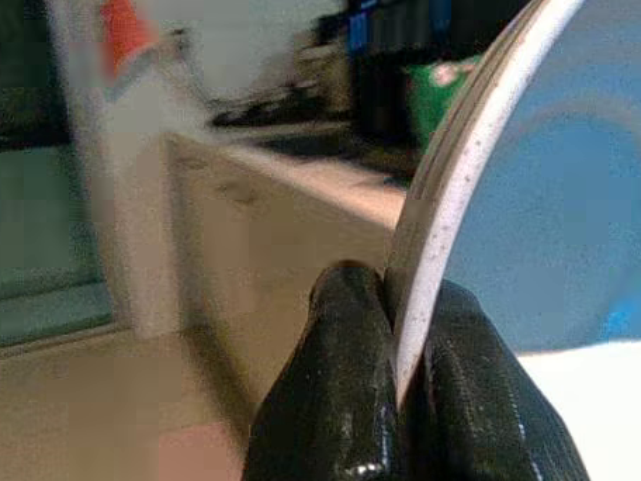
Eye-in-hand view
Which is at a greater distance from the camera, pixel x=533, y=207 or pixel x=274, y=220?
pixel x=274, y=220
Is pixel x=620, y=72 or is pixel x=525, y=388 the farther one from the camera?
pixel x=620, y=72
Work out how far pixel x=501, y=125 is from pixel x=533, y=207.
69 millimeters
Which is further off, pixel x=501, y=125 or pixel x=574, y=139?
pixel x=574, y=139
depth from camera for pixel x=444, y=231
69 millimeters
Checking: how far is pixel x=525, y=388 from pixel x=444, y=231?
20 millimeters
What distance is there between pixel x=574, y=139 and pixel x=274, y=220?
847 millimeters
